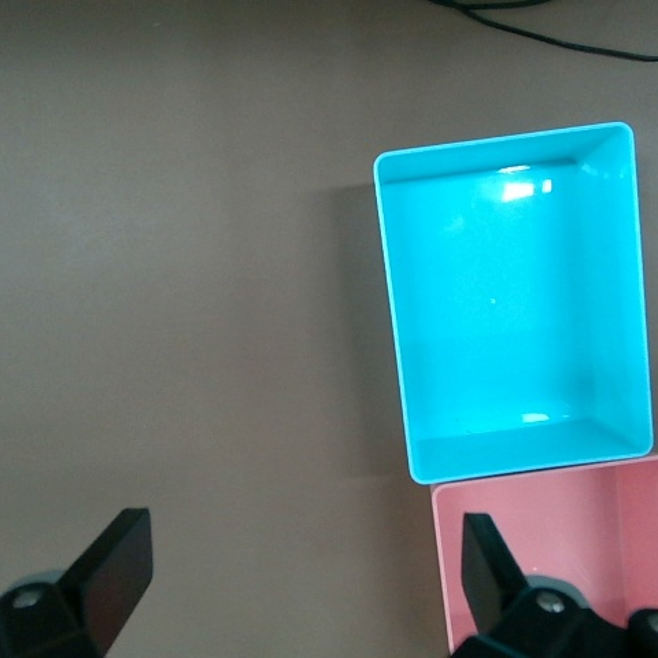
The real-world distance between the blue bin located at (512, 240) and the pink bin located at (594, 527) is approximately 0.348 m.
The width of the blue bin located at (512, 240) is 0.249 m.
